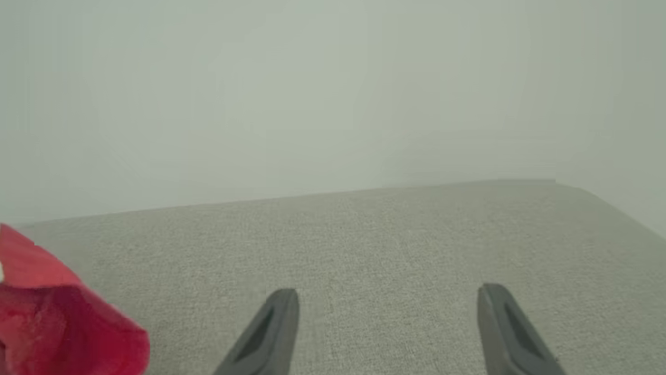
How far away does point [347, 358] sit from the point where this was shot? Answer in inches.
9.7 inches.

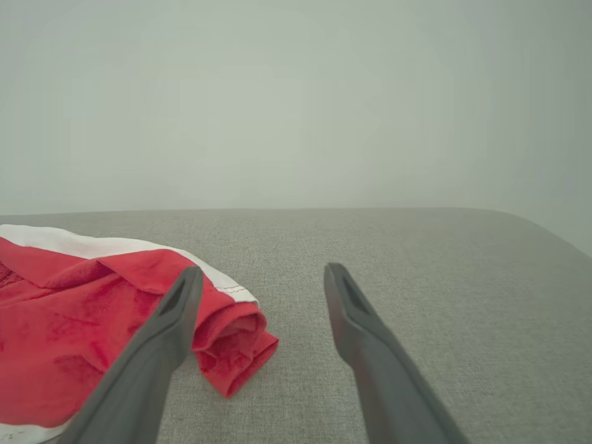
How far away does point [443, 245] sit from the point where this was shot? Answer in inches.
14.7 inches.

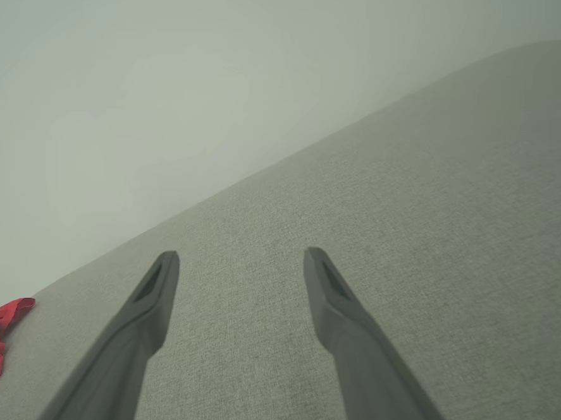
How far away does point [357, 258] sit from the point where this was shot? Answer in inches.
10.2 inches.

